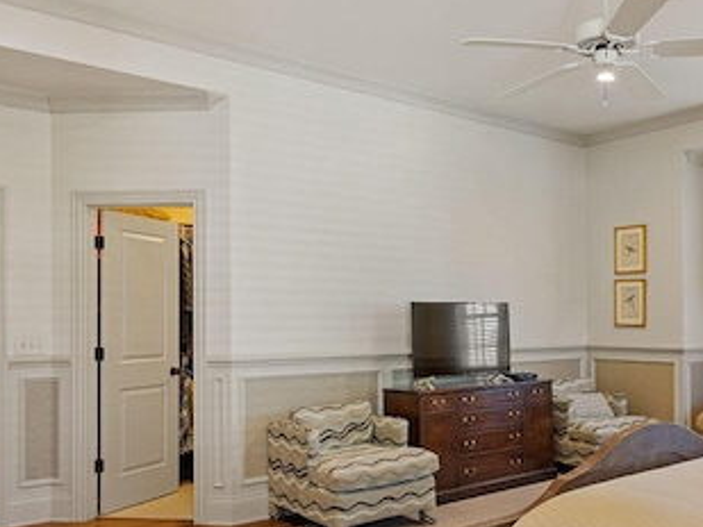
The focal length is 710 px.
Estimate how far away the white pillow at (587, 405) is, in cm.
595.7
